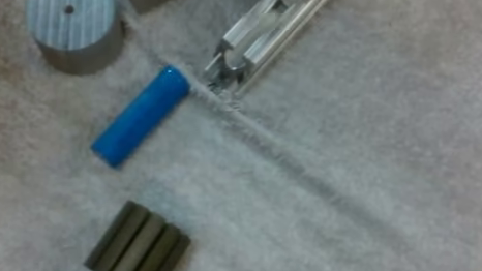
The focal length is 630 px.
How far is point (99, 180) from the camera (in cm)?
35.4
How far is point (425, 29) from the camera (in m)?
0.388
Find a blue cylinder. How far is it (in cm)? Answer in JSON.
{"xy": [168, 90], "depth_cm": 35.3}
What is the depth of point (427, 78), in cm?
38.1
